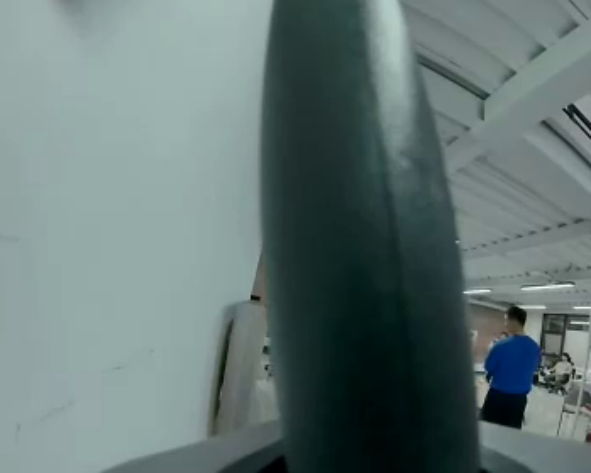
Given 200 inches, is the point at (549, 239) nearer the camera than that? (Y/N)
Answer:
Y.
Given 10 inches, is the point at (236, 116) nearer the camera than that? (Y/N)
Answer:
N.
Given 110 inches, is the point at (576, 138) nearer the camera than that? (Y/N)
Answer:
Y.
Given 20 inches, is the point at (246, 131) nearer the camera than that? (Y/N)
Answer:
N.
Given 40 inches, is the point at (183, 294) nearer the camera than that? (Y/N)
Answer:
Y.
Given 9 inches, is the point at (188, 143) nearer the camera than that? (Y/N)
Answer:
N.
